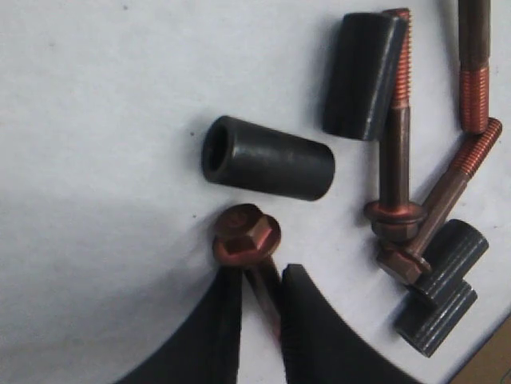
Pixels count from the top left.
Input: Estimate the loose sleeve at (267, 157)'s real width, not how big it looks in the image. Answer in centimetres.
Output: ~1.7 centimetres.
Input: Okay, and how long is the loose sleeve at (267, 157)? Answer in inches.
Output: ~1.5 inches.
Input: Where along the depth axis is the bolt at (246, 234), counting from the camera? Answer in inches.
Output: ~4.2 inches.
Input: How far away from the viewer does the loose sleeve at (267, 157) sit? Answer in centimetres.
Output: ~10.2 centimetres.
